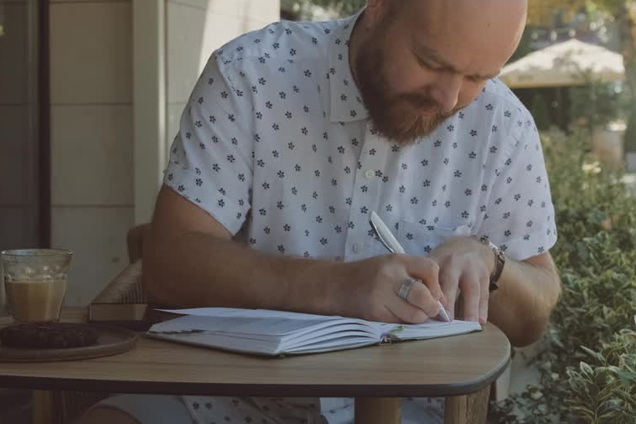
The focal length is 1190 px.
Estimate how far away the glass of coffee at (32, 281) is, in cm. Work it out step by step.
Opposite edges: (36, 248), (36, 322)
Actual span ~ 10.3 cm
Span in the image = 322 - 248 = 74 px
Distance = focal length * actual span / span in the image = 1190 * 10.3 / 74 = 165.6 cm
